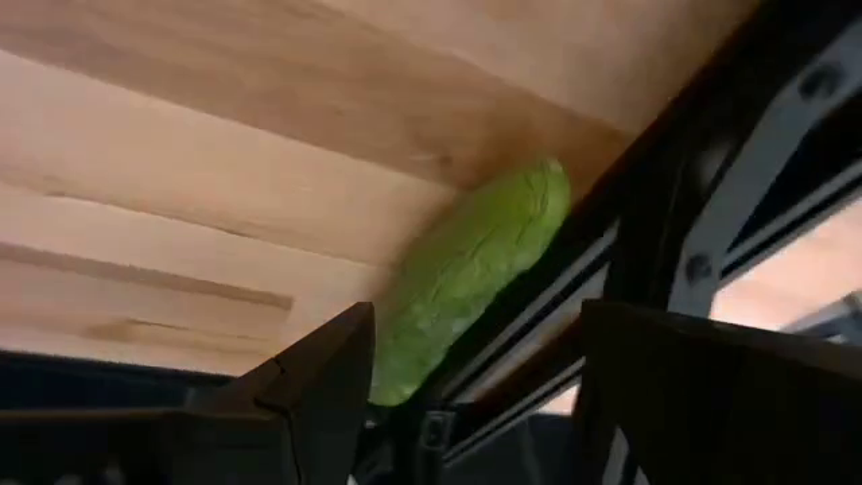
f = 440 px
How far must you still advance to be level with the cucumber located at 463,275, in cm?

Still 4.3 cm.

